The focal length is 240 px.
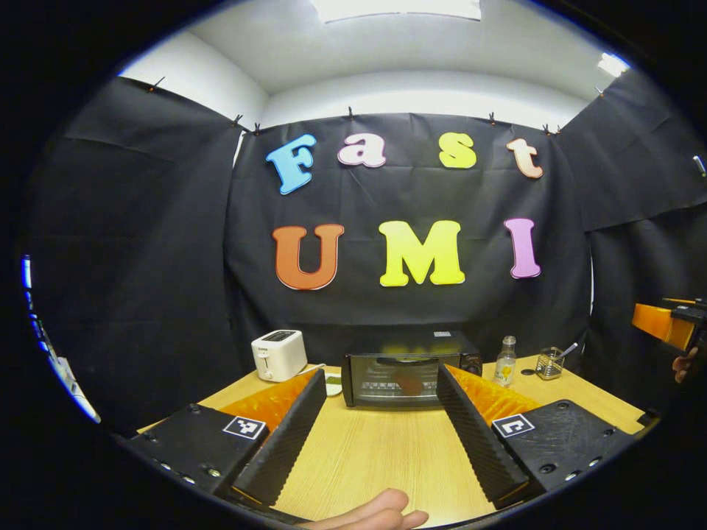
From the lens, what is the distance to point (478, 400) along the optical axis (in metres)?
0.08

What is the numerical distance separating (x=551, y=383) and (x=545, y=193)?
0.92 meters

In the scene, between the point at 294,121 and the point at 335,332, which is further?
the point at 294,121

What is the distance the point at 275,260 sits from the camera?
943 millimetres

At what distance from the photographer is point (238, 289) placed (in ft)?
3.12

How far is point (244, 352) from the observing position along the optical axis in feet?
3.06

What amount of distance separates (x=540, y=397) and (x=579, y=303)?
1.921 ft

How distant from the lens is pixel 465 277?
2.724ft

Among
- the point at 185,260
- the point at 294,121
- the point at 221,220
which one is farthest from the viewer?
the point at 294,121

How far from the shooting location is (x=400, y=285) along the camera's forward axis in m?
0.87

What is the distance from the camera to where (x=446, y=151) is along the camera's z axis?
0.91 meters

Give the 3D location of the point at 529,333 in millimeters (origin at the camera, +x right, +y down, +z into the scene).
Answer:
(703, 316, 721)

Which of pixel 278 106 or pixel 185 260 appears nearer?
pixel 185 260

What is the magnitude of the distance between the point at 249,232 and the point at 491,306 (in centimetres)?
105.7

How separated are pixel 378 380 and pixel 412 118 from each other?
4.108 feet

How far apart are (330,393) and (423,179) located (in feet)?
3.17

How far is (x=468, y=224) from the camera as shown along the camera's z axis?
0.87 metres

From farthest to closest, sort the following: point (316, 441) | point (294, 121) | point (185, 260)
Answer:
point (294, 121)
point (185, 260)
point (316, 441)

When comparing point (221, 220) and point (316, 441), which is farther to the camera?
point (221, 220)

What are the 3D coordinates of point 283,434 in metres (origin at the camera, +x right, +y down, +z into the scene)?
(-0.031, 0.076, 0.068)

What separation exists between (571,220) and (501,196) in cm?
38.1

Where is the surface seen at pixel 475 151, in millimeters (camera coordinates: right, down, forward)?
(561, -630, 894)

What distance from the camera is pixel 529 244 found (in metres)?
0.78
